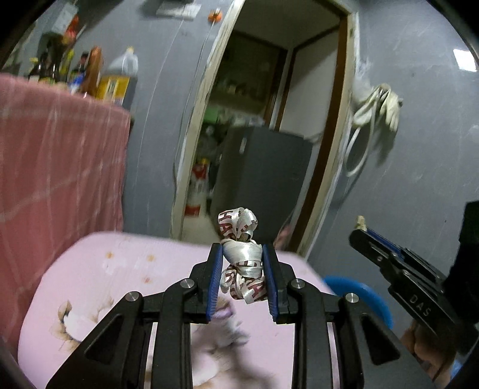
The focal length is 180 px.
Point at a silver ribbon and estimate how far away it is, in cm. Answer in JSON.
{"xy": [243, 279], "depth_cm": 10.1}
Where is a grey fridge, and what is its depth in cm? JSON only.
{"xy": [263, 164], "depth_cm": 112.8}
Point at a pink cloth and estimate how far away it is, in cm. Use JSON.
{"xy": [85, 166], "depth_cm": 26.0}
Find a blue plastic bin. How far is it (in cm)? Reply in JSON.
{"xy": [341, 285], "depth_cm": 44.9}
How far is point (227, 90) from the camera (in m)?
1.707
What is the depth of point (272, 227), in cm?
132.6
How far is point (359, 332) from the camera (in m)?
0.044
